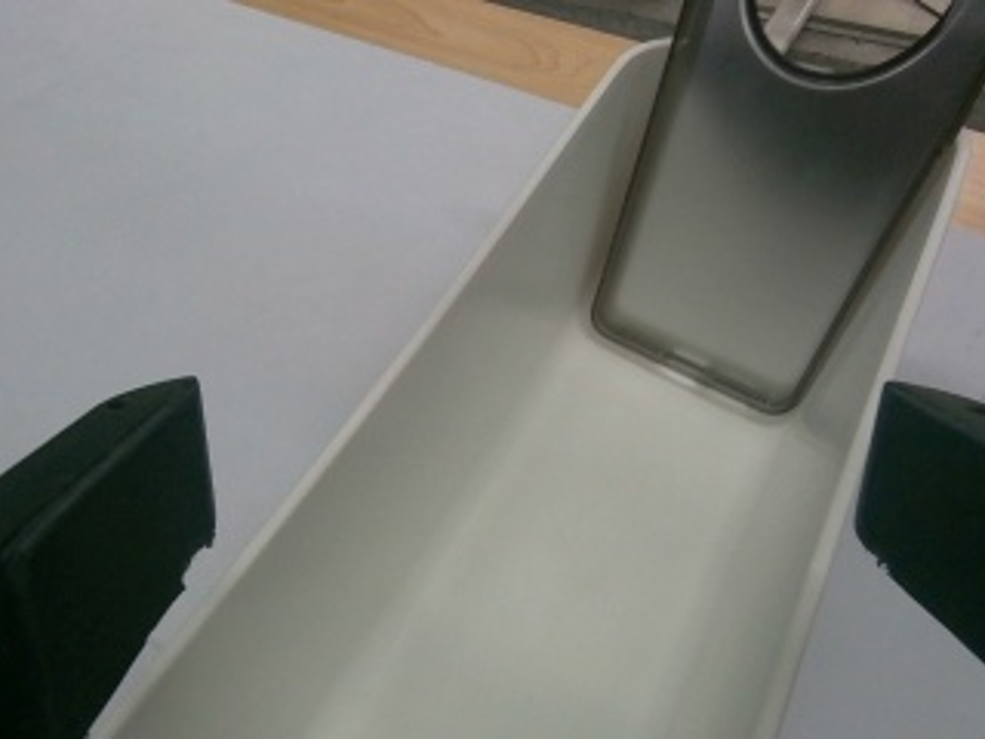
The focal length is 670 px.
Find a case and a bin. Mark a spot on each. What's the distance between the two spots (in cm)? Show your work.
Case: at (771, 232), depth ≈ 21.0 cm
Bin: at (497, 509), depth ≈ 22.5 cm
Difference across the image ≈ 12.5 cm
Depth difference = 22.5 - 21.0 = 1.5 cm
Total distance = sqrt(difference across the image^2 + depth difference^2) = sqrt(12.5^2 + 1.5^2) = 12.6 cm
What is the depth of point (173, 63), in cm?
39.6
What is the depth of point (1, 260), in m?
0.315
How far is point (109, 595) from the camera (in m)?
0.069
